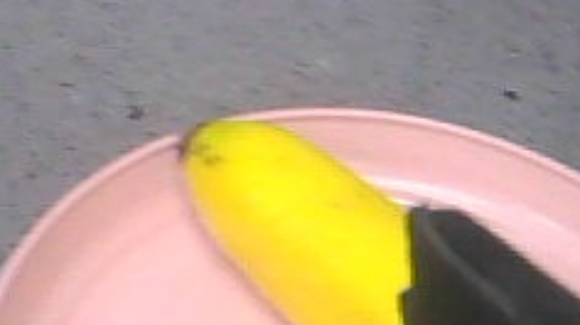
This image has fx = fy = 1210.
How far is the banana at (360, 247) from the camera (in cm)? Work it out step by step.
Actual size ≈ 4.3 cm
Endpoints: (283, 316), (403, 210)
Apparent size = sqrt((403 - 283)^2 + (316 - 210)^2) = 160 px
Depth = focal length * actual size / apparent size = 1210 * 4.3 / 160 = 32.5 cm
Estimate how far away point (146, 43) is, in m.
0.455
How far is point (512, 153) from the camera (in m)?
0.373
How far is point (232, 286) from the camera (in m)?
0.350
